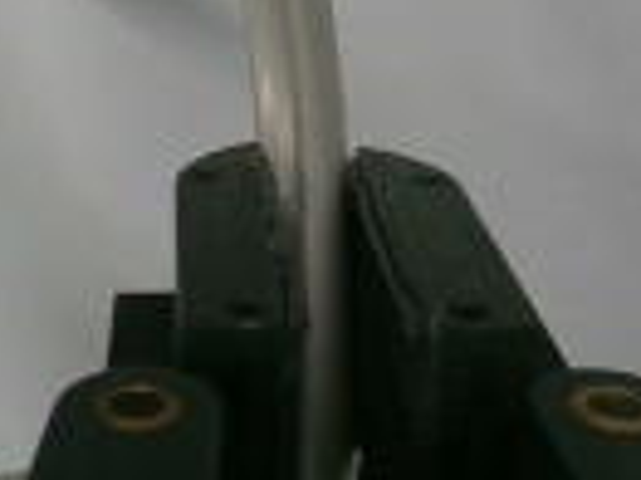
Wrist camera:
Estimate the depth separation of the point at (x=46, y=26) relative to the point at (x=149, y=301).
Answer:
0.089 meters
What depth does the camera see the point at (x=623, y=183) at?
Answer:
0.164 meters
Find the distance between the point at (x=574, y=335) and the camera.
Answer:
0.157 meters
camera to the point at (x=570, y=237) distance pls
Answer:
0.162 meters
The point at (x=134, y=428) and the point at (x=149, y=301): distance?
Answer:
0.019 meters
What distance is the point at (x=217, y=262) from the camera at?
Answer:
0.086 meters
